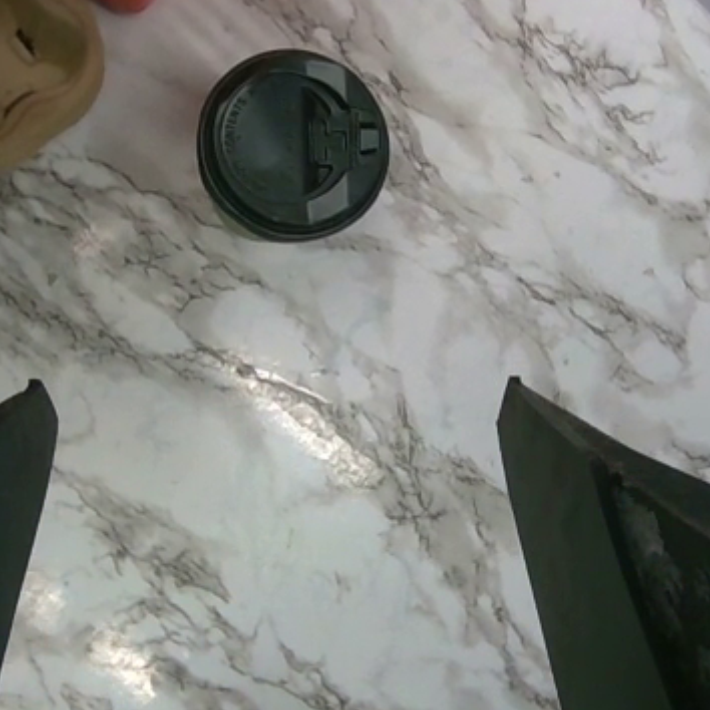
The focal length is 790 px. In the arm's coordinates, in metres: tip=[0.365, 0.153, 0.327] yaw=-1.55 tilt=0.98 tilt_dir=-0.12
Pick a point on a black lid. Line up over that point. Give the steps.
Black lid: at (293, 137)
Going straight down, the gripper lands at: (183, 387)
Offset right in the picture ≈ 0.042 m
Offset up in the picture ≈ 0.113 m
Picture right, in the arm's axes = (cos(yaw), sin(yaw)) = (cos(-1.55), sin(-1.55)) = (0.021, -1.000)
Picture up, in the arm's axes = (-sin(yaw), cos(yaw)) = (1.000, 0.021)
Move = offset right · picture right + offset up · picture up = 0.042 · (0.021, -1.000) + 0.113 · (1.000, 0.021) = (0.114, -0.040) m
Goal = tip + move = (0.365, 0.153) + (0.114, -0.040) = (0.479, 0.113) m
Length of the move = √(0.114² + (-0.040)²) = 0.121 m
Lined up before the move (within 0.02 m)? 0.121 ≥ 0.02, so no
